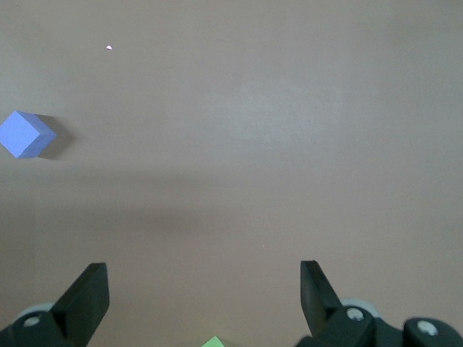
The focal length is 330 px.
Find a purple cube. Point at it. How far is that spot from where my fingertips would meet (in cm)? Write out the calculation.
Where the fingertips would meet: at (205, 264), depth ≈ 16.4 cm
Purple cube: at (24, 135), depth ≈ 55.7 cm
Ahead = object depth − fingertip depth = 55.7 − 16.4 = 39.3 cm
Right of the fingertips ≈ -33.5 cm
Down from the fingertips ≈ -7.7 cm
Total distance = √(ahead² + right² + down²) = √(39.3² + (-33.5)² + (-7.7)²) = 52.2 cm
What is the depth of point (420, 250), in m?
0.65
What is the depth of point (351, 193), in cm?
64.1
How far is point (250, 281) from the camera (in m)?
0.64
